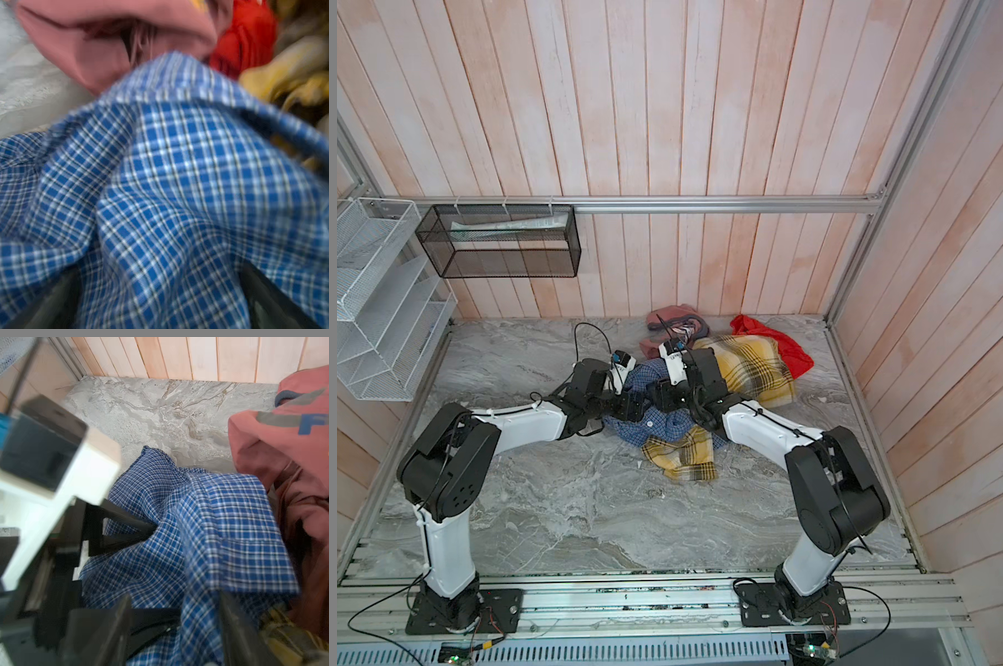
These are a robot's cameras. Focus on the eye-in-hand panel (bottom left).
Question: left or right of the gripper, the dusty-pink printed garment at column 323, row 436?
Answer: right

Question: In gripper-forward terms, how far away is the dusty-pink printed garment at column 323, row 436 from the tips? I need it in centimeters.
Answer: 7.3

